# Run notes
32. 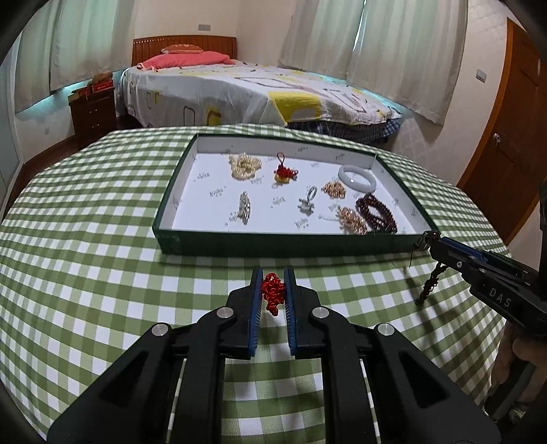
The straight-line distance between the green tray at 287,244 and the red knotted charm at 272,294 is 6.8cm.
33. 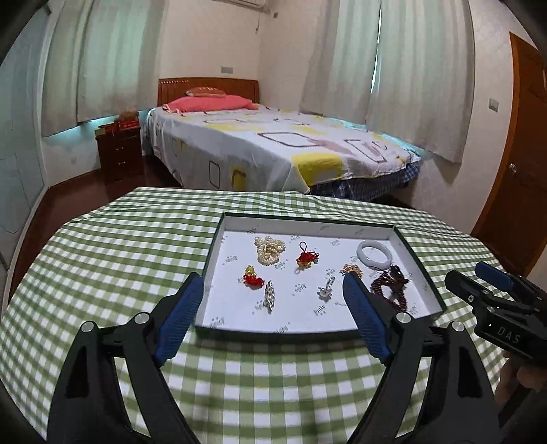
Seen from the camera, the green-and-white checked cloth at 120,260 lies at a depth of 26.6cm.
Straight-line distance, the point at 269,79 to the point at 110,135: 200.1cm.
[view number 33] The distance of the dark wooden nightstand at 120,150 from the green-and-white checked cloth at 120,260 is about 181.6cm.
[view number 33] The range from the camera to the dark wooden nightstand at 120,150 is 147.3cm.
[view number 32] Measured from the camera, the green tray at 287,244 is 18.1cm away.
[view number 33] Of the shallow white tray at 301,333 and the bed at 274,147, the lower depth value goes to the shallow white tray.
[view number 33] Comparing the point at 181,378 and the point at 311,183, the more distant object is the point at 311,183.
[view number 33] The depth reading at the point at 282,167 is 54.8cm.
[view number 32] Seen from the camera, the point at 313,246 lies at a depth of 18.7cm.
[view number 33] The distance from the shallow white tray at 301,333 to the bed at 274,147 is 54.7cm.
